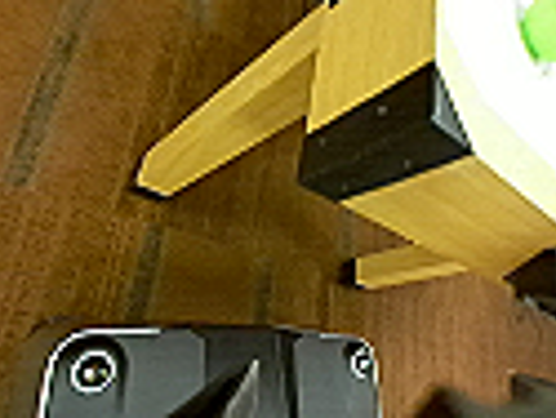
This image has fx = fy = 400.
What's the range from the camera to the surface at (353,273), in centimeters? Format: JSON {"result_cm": 132}
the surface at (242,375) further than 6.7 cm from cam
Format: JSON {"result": true}
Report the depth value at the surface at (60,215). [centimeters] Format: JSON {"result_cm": 88}
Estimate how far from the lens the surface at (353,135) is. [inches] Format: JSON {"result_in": 11}
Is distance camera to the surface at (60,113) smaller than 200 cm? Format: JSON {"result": true}
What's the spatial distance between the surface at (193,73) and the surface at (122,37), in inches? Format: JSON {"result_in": 8}
